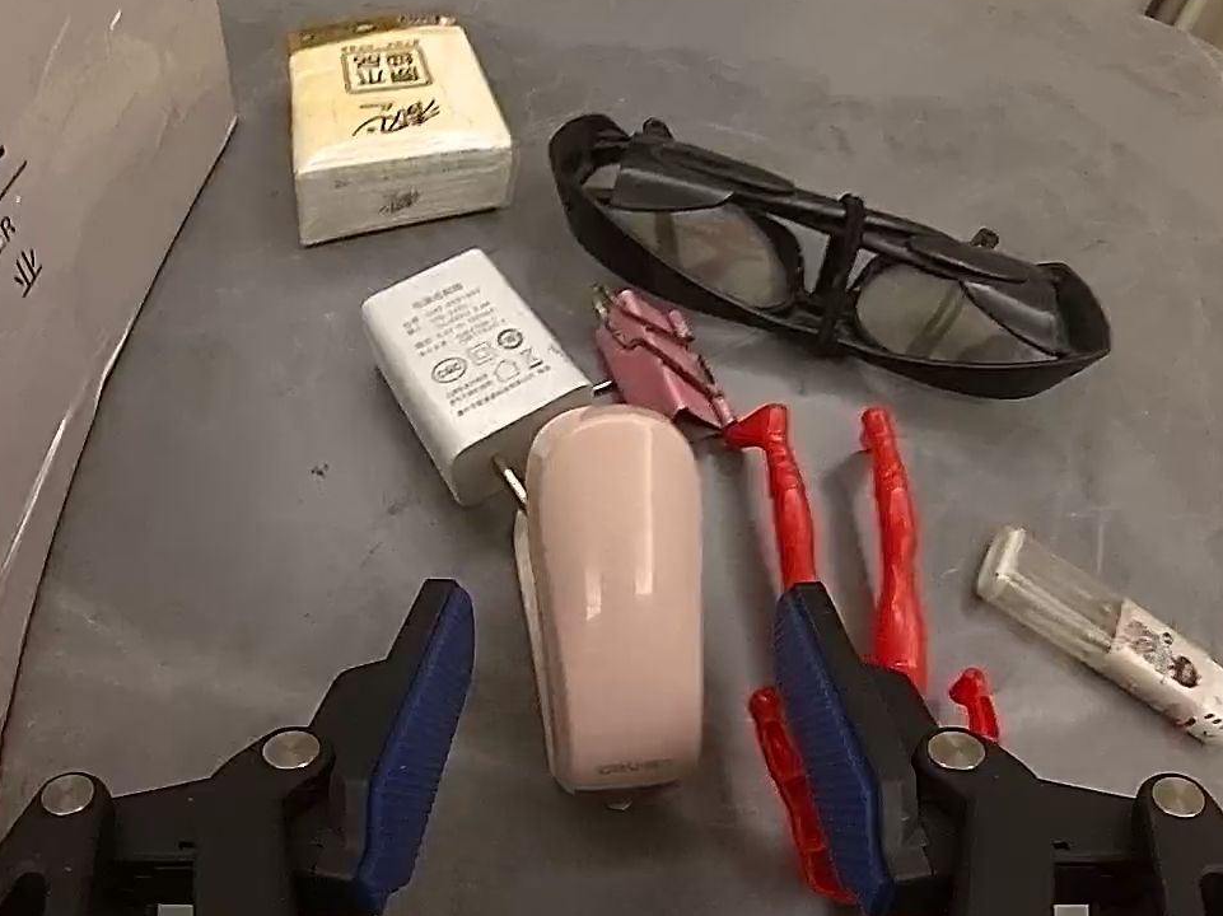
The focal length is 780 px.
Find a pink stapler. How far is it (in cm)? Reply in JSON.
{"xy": [615, 554], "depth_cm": 10.9}
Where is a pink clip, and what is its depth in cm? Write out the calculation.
Location: (654, 360)
Edges: (616, 292), (687, 424)
Apparent size = sqrt((687 - 616)^2 + (424 - 292)^2) = 150 px
Physical size ≈ 3.3 cm
Depth = focal length * physical size / apparent size = 780 * 3.3 / 150 = 17.2 cm
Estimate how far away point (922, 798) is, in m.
0.07
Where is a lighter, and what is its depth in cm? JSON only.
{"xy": [1112, 635], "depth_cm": 14.2}
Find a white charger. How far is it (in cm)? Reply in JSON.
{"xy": [465, 360], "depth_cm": 14.4}
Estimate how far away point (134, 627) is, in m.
0.12
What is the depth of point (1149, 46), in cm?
40.4
